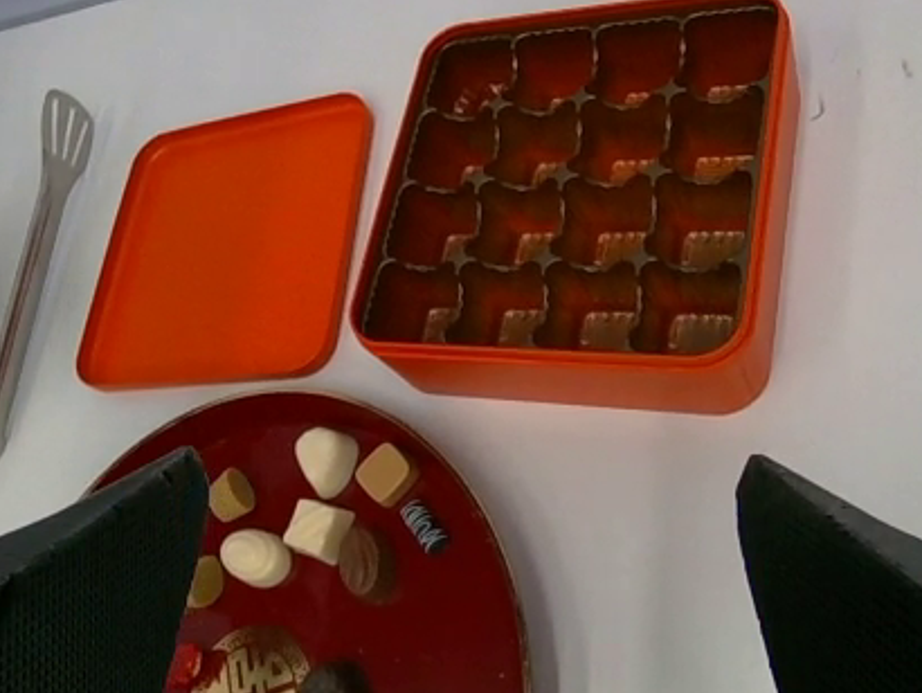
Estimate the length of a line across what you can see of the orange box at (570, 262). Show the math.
Physical size ≈ 19.2 cm
Endpoints: (559, 400), (592, 8)
Apparent size = √((592 − 559)² + (400 − 8)²) = 393 px
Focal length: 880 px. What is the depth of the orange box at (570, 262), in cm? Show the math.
Depth = focal length × physical size / apparent size = 880 × 19.2 / 393 = 43.0 cm
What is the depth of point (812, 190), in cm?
40.5
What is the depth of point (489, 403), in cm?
43.0
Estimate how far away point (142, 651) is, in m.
0.12
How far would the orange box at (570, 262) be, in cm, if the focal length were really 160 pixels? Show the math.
Depth = focal length × physical size / apparent size = 160 × 19.2 / 393 = 7.8 cm
